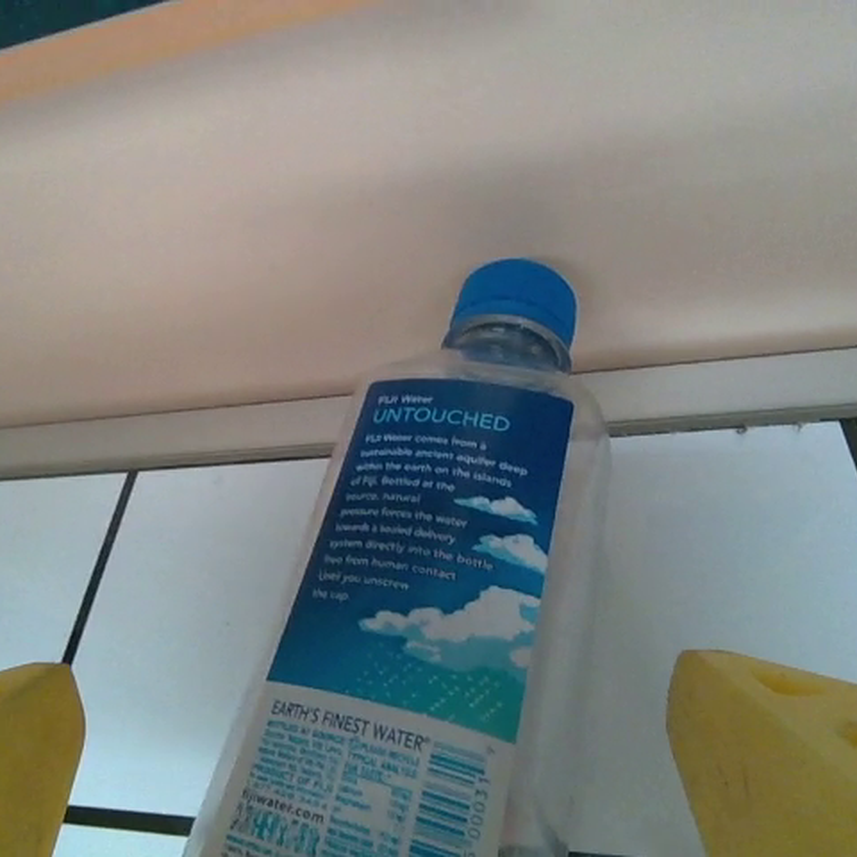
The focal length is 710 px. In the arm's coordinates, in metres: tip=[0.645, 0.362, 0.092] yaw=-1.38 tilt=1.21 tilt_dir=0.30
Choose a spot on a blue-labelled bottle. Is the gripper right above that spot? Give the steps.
Blue-labelled bottle: at (413, 715)
Going straight down, the gripper lands at: (392, 726)
Gap right in the picture: about 0.002 m
Gap up in the picture: about 0.002 m
Picture right, in the arm's axes = (cos(yaw), sin(yaw)) = (cos(-1.38), sin(-1.38)) = (0.190, -0.982)
Picture up, in the arm's axes = (-sin(yaw), cos(yaw)) = (0.982, 0.190)
Move = gap right * picture right + gap up * picture up = 0.002 * (0.190, -0.982) + 0.002 * (0.982, 0.190) = (0.002, -0.002) m
Target = tip + move = (0.645, 0.362) + (0.002, -0.002) = (0.647, 0.360) m
Distance to move = sqrt(0.002^2 + (-0.002)^2) = 0.003 m
Lined up (within 0.02 m)? 0.003 < 0.02, so yes
